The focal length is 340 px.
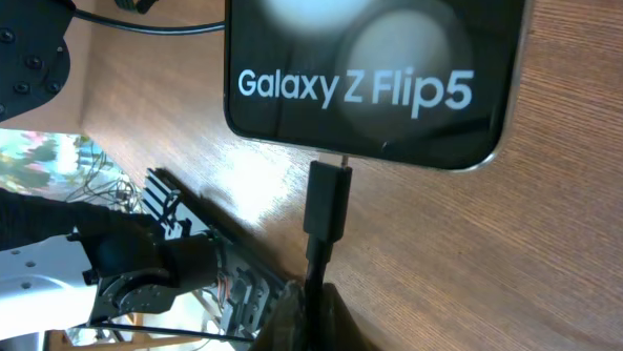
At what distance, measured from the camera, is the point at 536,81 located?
22.9 centimetres

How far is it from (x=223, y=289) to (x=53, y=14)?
0.311m

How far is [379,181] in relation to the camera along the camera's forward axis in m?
0.304

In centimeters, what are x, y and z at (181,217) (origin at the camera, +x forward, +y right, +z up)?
(44.7, -17.0, -5.4)

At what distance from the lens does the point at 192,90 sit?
0.478 m

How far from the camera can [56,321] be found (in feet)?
0.885

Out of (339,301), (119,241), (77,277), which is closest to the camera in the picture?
(339,301)

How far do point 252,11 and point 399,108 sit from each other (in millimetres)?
44

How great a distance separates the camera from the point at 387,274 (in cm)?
30.1

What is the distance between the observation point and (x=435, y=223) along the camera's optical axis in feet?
0.898

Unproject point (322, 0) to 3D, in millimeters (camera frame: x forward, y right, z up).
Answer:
(73, 2, 38)

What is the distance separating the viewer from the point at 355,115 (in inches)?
2.85

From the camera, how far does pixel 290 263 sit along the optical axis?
37.2cm

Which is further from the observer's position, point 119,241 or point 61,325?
point 119,241

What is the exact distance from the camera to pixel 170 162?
518 mm

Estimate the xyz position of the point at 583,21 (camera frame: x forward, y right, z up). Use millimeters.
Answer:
(212, 173, 98)

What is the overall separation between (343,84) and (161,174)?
1.659 feet

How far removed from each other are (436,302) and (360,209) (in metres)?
0.099

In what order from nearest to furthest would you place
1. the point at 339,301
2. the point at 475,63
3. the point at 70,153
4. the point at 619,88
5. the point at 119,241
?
1. the point at 475,63
2. the point at 339,301
3. the point at 619,88
4. the point at 119,241
5. the point at 70,153

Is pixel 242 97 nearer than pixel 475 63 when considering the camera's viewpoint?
No

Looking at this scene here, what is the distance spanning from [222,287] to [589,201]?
34.7 cm

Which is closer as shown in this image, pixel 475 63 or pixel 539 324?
pixel 475 63

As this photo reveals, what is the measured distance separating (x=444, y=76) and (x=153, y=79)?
571mm
